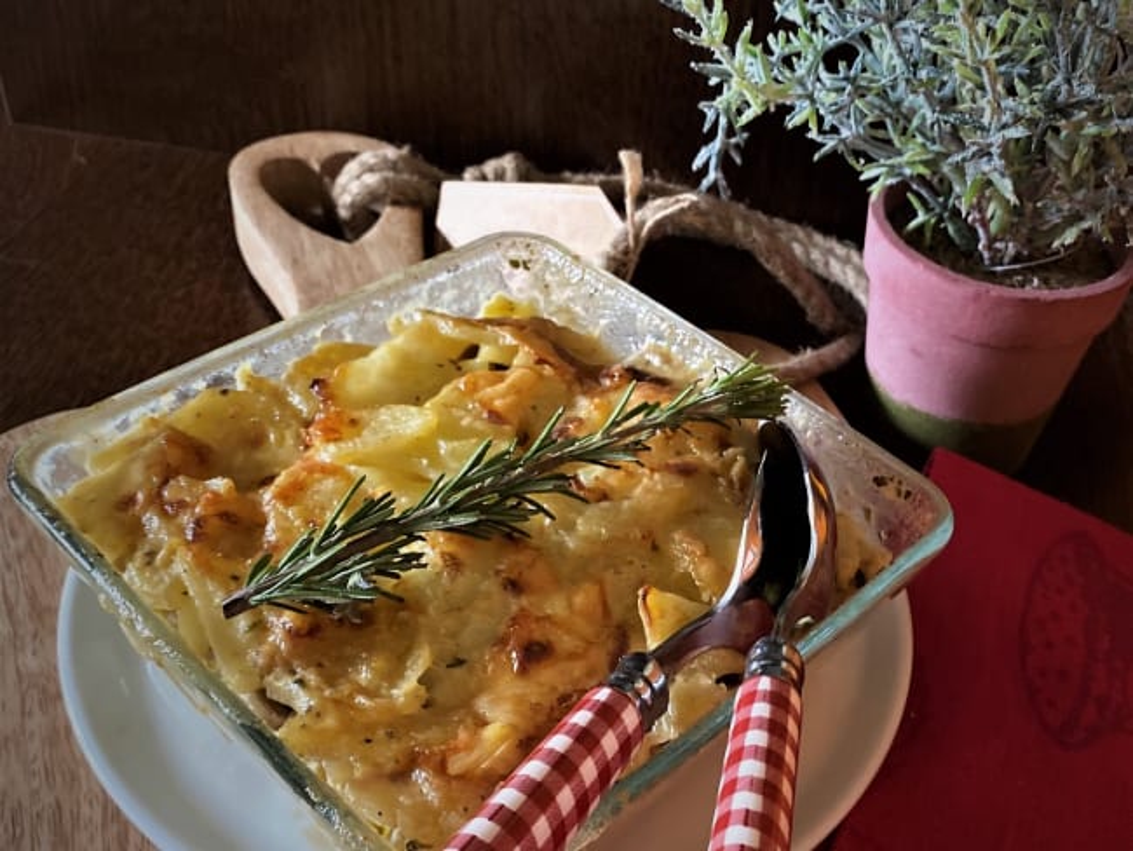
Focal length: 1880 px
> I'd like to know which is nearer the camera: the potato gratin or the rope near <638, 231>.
the potato gratin
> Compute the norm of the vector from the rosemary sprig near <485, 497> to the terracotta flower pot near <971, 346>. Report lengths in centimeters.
18.4 centimeters
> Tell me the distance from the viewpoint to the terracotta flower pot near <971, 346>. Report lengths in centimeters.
58.2 centimeters
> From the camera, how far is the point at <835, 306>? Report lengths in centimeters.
66.0 centimeters
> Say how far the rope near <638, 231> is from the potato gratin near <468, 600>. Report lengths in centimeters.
20.2 centimeters
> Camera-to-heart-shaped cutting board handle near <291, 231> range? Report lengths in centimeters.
67.0 centimeters
